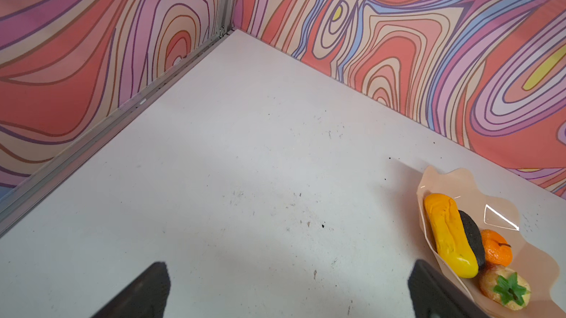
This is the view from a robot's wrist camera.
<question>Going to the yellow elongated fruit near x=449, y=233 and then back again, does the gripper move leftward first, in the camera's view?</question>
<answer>No.</answer>
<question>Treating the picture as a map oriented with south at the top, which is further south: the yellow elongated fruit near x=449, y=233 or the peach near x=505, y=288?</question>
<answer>The yellow elongated fruit.</answer>
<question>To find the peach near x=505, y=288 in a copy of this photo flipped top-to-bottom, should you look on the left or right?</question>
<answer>Right.</answer>
